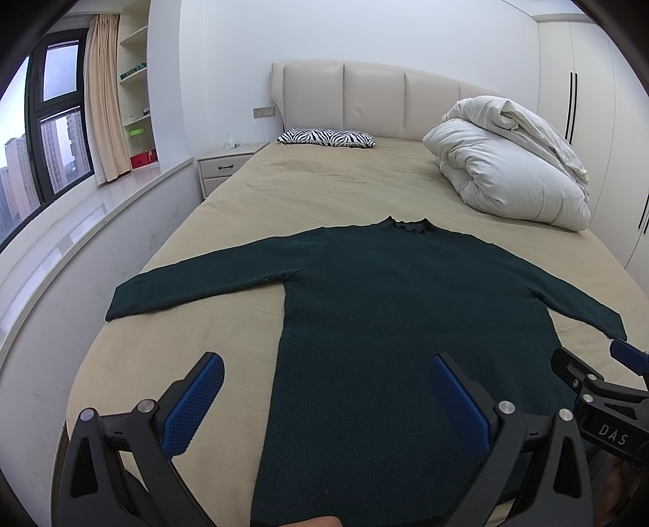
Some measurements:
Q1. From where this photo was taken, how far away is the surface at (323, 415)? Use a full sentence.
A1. The picture puts the surface at (323, 415) at a depth of 9in.

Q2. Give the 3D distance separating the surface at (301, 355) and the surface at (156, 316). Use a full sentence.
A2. Measured point to point, the surface at (301, 355) and the surface at (156, 316) are 10in apart.

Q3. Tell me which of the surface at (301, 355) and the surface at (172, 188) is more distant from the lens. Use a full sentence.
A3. Of the surface at (301, 355) and the surface at (172, 188), the one sitting further away is the surface at (172, 188).

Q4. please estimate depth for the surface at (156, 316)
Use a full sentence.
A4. Along the camera's viewing axis, the surface at (156, 316) is 13in out.

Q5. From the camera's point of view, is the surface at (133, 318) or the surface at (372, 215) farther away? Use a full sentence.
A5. Of the surface at (372, 215) and the surface at (133, 318), the one sitting further away is the surface at (372, 215).

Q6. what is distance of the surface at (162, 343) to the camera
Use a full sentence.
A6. The distance from the camera to the surface at (162, 343) is 12in.

